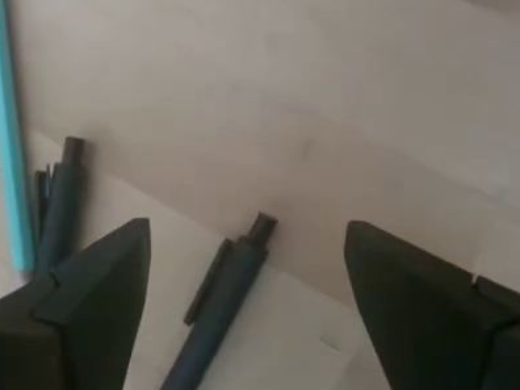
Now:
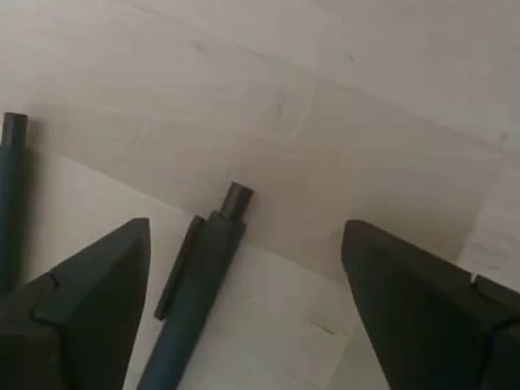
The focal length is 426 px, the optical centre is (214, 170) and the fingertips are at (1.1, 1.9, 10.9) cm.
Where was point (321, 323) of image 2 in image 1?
[329, 340]
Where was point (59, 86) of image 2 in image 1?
[114, 116]
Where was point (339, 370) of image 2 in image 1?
[342, 382]
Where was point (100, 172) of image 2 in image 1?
[145, 193]
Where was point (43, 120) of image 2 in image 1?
[98, 143]
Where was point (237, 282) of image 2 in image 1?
[257, 301]
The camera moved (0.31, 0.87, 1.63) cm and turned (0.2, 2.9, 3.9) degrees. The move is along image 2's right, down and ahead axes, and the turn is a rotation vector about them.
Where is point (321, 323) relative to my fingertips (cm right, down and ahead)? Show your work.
Match in image 1: (329, 340)
Lens distortion: small
Corrected for the turn = (329, 340) rotated by (-0.2, -2.9, -3.9) degrees = (317, 332)
Disparity in y = 332 − 323 = 9 px, too small to triangulate
Depth by eye ≈ 10.3 cm
Right of the camera = (x − centre x) × depth ÷ focal length = (321 − 214) × 10.3 ÷ 426 = 2.6 cm
Down from the camera = (y − centre y) × depth ÷ focal length = (323 − 170) × 10.3 ÷ 426 = 3.7 cm
From the fingertips = (right, down, depth) − fingertips = (2.6, 3.7, 10.3) − (1.1, 1.9, 10.9) = (1.5, 1.8, -0.6) cm
Would the fingertips close on that exact spot? maybe
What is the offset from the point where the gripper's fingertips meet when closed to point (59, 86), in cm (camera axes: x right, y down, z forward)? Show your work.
Match in image 1: (114, 116)
Lens distortion: small
Corrected for the turn = (114, 116) rotated by (-0.2, -2.9, -3.9) degrees = (88, 125)
Disparity in y = 125 − 86 = 39 px
Pixels from centre = 125 − 170 = -45 px
Depth = (focal length × move down − pixels from centre × move ahead) ÷ disparity = (426 × 0.87 − (-45) × 1.63) ÷ 39 = (370.62 − (-73.35)) ÷ 39 = 443.97 ÷ 39 = 11.4 cm
Right of the camera = (x − centre x) × depth ÷ focal length = (59 − 214) × 11.4 ÷ 426 = -4.1 cm
Down from the camera = (y − centre y) × depth ÷ focal length = (86 − 170) × 11.4 ÷ 426 = -2.2 cm
From the fingertips = (right, down, depth) − fingertips = (-4.1, -2.2, 11.4) − (1.1, 1.9, 10.9) = (-5.2, -4.1, 0.5) cm
Would the fingertips close on that exact spot? no
